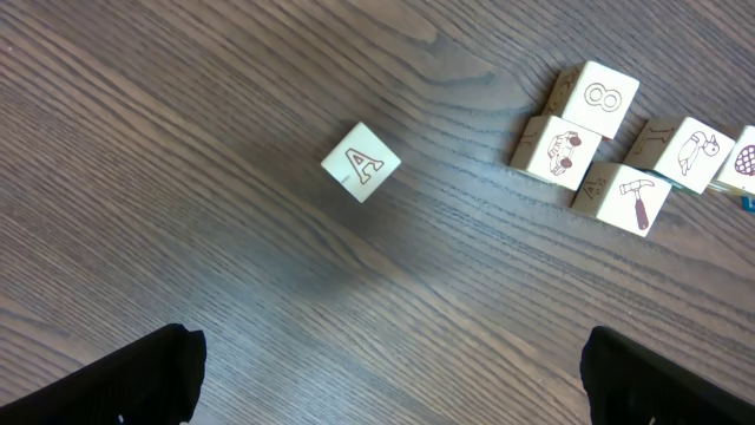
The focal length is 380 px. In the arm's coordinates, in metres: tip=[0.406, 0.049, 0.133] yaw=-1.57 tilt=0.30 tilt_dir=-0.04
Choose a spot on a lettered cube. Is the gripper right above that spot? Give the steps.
Lettered cube: at (361, 162)
Going straight down, the gripper lands at: (374, 234)
Error right in the image ≈ -0.007 m
Error up in the image ≈ 0.044 m
Image right, in the arm's axes = (cos(yaw), sin(yaw)) = (cos(-1.57), sin(-1.57)) = (0.001, -1.000)
Image up, in the arm's axes = (-sin(yaw), cos(yaw)) = (1.000, 0.001)
Move = error right × image right + error up × image up = -0.007 × (0.001, -1.000) + 0.044 × (1.000, 0.001) = (0.044, 0.007) m
New position = tip + move = (0.406, 0.049) + (0.044, 0.007) = (0.450, 0.056) m
Distance to move = √(0.044² + 0.007²) = 0.045 m
Lined up (within 0.02 m)? 0.045 ≥ 0.02, so no
